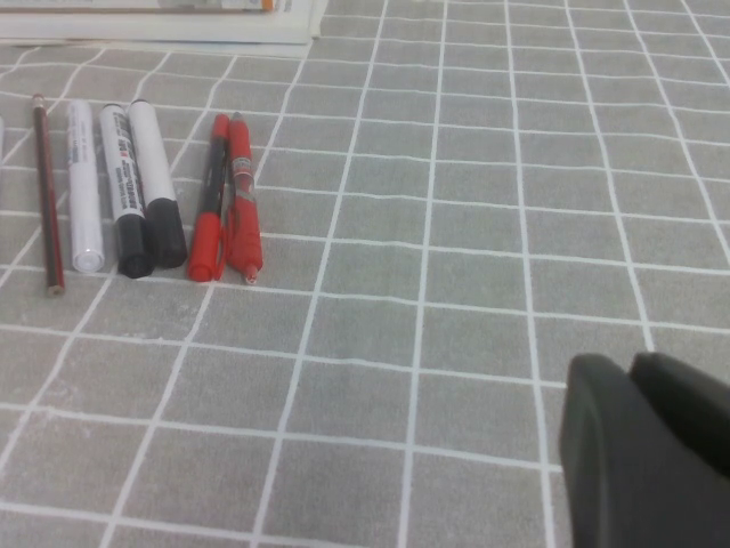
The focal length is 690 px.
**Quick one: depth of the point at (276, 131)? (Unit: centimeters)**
Maybe 41.3 cm.

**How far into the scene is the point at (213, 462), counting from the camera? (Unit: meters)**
That's 0.247 m.

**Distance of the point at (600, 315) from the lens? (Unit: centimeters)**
Roughly 30.1 cm.

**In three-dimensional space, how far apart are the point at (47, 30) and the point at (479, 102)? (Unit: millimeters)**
Estimated: 310 mm.

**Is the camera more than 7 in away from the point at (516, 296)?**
yes

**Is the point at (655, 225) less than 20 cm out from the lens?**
no

